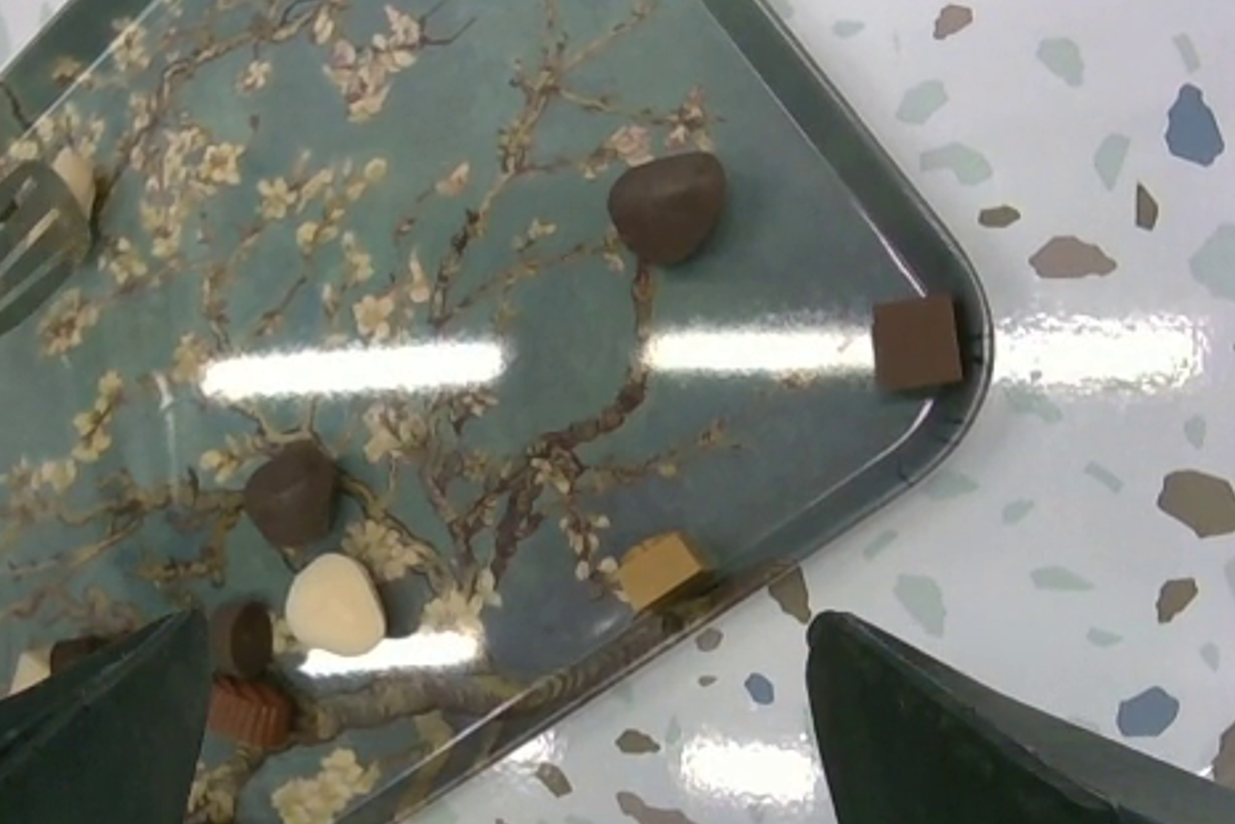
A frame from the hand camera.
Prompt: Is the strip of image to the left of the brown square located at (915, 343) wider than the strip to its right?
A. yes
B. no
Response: A. yes

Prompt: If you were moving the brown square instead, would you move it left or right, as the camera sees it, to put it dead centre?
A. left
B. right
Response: A. left

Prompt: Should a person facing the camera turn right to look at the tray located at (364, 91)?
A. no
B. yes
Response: B. yes

